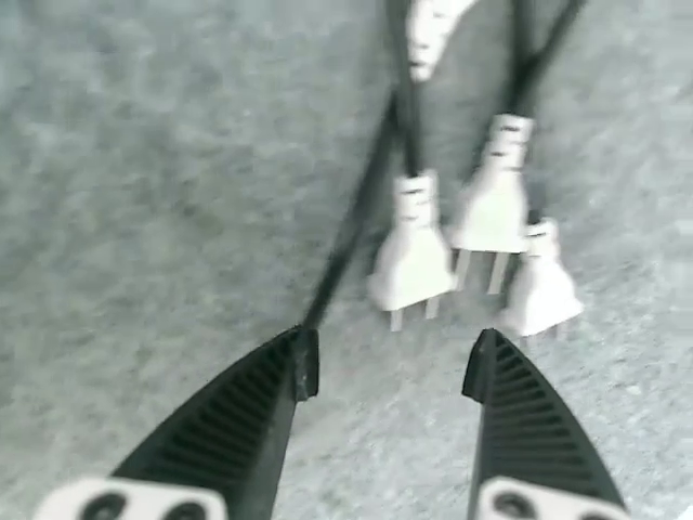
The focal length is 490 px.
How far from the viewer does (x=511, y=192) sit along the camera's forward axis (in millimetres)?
154

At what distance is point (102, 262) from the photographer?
129 mm

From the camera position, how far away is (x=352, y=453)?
0.196 metres

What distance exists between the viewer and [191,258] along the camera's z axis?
138 millimetres

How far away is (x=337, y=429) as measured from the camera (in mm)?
187

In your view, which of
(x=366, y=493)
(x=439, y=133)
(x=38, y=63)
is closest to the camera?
(x=38, y=63)

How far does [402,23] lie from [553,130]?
6.8cm

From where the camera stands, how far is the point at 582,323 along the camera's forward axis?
21.4 centimetres

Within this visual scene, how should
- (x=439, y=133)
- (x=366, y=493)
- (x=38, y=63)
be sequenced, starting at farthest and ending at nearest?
1. (x=366, y=493)
2. (x=439, y=133)
3. (x=38, y=63)

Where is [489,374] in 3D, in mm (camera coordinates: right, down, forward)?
(30, 26, 110)

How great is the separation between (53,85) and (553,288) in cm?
16.1

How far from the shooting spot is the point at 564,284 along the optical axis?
0.588 ft

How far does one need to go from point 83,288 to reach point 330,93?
0.276 ft

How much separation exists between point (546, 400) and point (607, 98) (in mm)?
117

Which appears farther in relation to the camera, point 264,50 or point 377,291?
point 377,291

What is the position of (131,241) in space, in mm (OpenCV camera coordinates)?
(-60, -5, 130)

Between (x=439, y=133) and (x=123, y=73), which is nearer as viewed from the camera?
(x=123, y=73)

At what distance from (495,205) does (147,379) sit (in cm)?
12.0

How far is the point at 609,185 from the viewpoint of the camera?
185 mm

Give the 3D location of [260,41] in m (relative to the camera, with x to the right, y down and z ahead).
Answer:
(-0.024, -0.054, 0.121)

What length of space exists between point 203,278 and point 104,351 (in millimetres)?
34

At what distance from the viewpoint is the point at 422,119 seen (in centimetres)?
14.5
